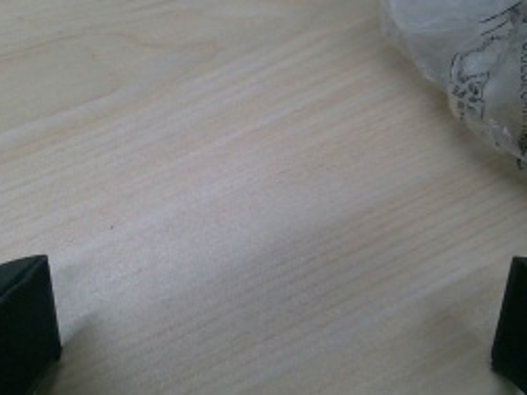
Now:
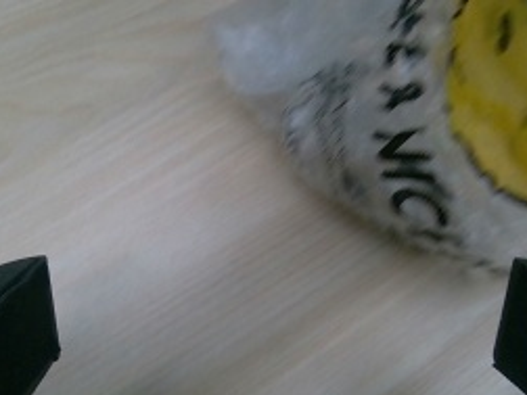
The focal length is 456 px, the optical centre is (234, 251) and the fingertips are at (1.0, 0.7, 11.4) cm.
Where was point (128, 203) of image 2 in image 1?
[256, 148]
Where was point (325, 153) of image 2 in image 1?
[524, 98]
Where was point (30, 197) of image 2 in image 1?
[144, 132]
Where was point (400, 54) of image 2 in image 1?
out of view
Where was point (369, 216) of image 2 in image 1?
out of view
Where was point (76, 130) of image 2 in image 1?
[198, 67]
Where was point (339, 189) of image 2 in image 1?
out of view
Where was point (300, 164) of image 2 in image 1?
[480, 113]
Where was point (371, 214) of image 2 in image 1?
out of view
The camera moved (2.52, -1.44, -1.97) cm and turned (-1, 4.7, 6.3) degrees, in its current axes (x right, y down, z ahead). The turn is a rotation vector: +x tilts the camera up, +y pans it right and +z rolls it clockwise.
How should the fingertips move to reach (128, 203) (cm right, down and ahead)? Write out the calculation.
Match in image 1: (256, 148)
Lens distortion: small
Without the rotation = (256, 148) rotated by (1, -4.7, -6.3) degrees = (207, 140)
Parallax in x = 207 - 128 = 79 px
Pixels from centre = 207 - 234 = -27 px
Depth = (focal length * move right - pixels from centre * move ahead) / parallax = (456 * 2.52 - (-27) * (-1.97)) / 79 = (1149.12 - 53.19) / 79 = 1095.93 / 79 = 13.9 cm
Right of the camera = (x - centre x) * depth / focal length = (128 - 234) * 13.9 / 456 = -3.2 cm
Down from the camera = (y - centre y) * depth / focal length = (203 - 251) * 13.9 / 456 = -1.5 cm
From the fingertips = (right, down, depth) - fingertips = (-3.2, -1.5, 13.9) - (1.0, 0.7, 11.4) = (-4.2, -2.2, 2.5) cm
Between the fingers? no
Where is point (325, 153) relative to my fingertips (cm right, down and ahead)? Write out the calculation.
Match in image 1: (524, 98)
Lens distortion: small
Without the rotation = (524, 98) rotated by (1, -4.7, -6.3) degrees = (458, 68)
Parallax in x = 458 - 325 = 133 px
Pixels from centre = 458 - 234 = 224 px
Depth = (focal length * move right - pixels from centre * move ahead) / parallax = (456 * 2.52 - 224 * (-1.97)) / 133 = (1149.12 - (-441.28)) / 133 = 1590.4 / 133 = 12.0 cm
Right of the camera = (x - centre x) * depth / focal length = (325 - 234) * 12.0 / 456 = 2.4 cm
Down from the camera = (y - centre y) * depth / focal length = (153 - 251) * 12.0 / 456 = -2.6 cm
From the fingertips = (right, down, depth) - fingertips = (2.4, -2.6, 12.0) - (1.0, 0.7, 11.4) = (1.4, -3.3, 0.6) cm
Between the fingers? no
